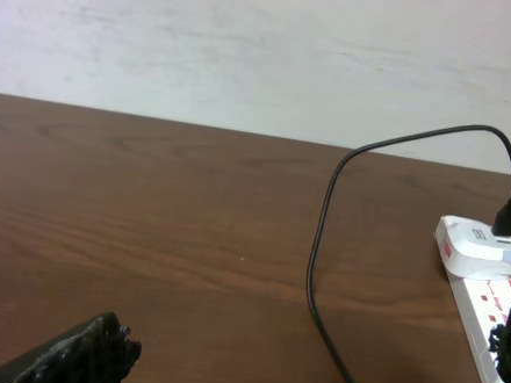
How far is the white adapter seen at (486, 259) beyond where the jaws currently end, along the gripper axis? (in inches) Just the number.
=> 8.2
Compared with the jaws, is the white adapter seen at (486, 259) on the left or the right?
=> right
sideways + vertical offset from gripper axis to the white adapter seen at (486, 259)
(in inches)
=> right by 6.2 / down by 4.2
